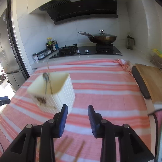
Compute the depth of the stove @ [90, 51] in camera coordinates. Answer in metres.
0.753 m
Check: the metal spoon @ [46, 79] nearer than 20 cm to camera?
no
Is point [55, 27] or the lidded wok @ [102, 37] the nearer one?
the lidded wok @ [102, 37]
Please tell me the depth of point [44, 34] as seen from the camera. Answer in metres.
0.930 m
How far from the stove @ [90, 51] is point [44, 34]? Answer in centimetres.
80.6 cm
